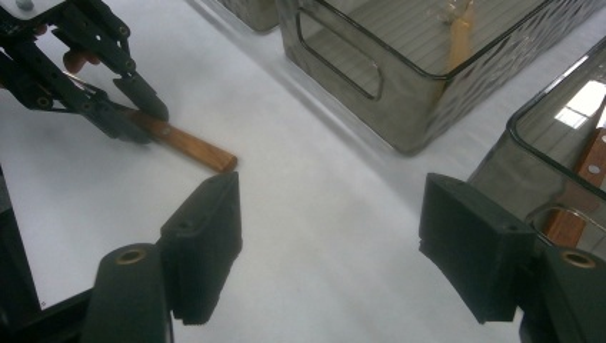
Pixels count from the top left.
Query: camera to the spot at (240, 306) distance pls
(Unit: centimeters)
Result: The spot at (240, 306) sits 18.0 centimeters from the camera.
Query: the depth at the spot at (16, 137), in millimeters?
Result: The camera is separated from the spot at (16, 137) by 261 millimeters.
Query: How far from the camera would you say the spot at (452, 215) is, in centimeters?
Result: The camera is separated from the spot at (452, 215) by 8.2 centimeters.
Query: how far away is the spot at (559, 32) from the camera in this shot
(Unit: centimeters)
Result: The spot at (559, 32) sits 22.9 centimeters from the camera.
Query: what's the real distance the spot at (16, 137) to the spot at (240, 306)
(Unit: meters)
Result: Measured in 3D, the distance from the spot at (16, 137) to the spot at (240, 306) is 0.246 meters.
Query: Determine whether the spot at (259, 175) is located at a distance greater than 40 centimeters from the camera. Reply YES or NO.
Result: NO
